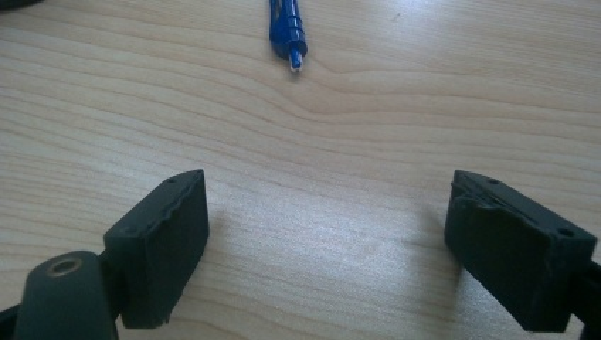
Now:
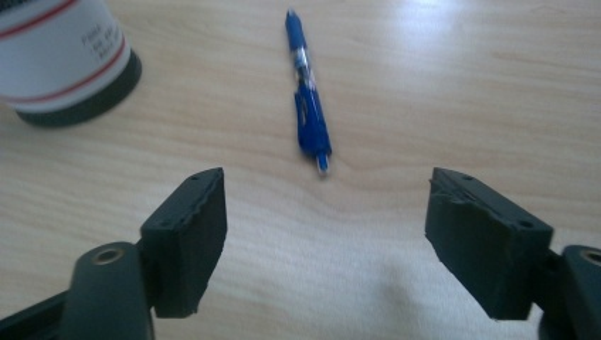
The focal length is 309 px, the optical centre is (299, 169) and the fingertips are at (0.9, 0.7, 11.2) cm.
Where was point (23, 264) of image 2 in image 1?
out of view
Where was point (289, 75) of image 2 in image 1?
out of view
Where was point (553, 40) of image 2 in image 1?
out of view
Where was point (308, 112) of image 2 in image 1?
[282, 6]
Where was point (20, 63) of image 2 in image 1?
out of view
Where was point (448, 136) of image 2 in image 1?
[438, 44]
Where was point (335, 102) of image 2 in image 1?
[314, 4]
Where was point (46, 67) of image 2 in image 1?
out of view
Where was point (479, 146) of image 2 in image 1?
[471, 56]
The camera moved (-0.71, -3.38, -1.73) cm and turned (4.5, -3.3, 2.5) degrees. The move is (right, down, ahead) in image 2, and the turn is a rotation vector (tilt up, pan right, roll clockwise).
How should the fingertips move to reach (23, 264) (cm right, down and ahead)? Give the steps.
Match in image 1: out of view, so can't triangulate
Estimated depth ≈ 14.2 cm
Right of the camera = (x − centre x) × depth / focal length = (23 − 299) × 14.2 / 309 = -12.7 cm
Down from the camera = (y − centre y) × depth / focal length = (264 − 169) × 14.2 / 309 = 4.4 cm
Offset = (right, down, depth) − fingertips = (-12.7, 4.4, 14.2) − (0.9, 0.7, 11.2) = (-13.6, 3.7, 3.0) cm
Would the fingertips close on that exact spot? no
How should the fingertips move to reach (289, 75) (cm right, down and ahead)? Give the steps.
Match in image 1: out of view, so can't triangulate
Estimated depth ≈ 20.2 cm
Right of the camera = (x − centre x) × depth / focal length = (289 − 299) × 20.2 / 309 = -0.7 cm
Down from the camera = (y − centre y) × depth / focal length = (75 − 169) × 20.2 / 309 = -6.1 cm
Offset = (right, down, depth) − fingertips = (-0.7, -6.1, 20.2) − (0.9, 0.7, 11.2) = (-1.6, -6.8, 9.0) cm
Would the fingertips close on that exact spot? no
